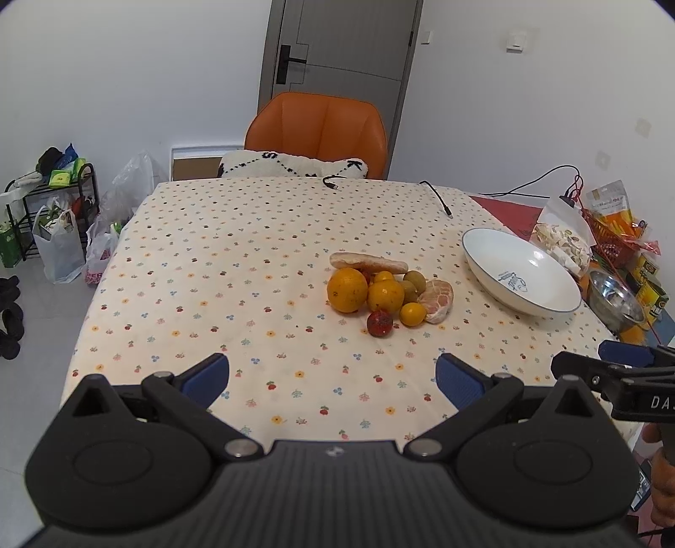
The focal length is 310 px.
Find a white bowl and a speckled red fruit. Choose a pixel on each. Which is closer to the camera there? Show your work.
White bowl: at (517, 272), depth ≈ 44.1 cm
Speckled red fruit: at (380, 322), depth ≈ 29.2 cm
Depths: 29.2 < 44.1
Closer to the camera: speckled red fruit
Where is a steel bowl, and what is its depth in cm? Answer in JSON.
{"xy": [603, 299], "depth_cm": 35.8}
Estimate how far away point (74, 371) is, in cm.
19.6
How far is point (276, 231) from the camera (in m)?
0.44
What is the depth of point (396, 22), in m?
1.39
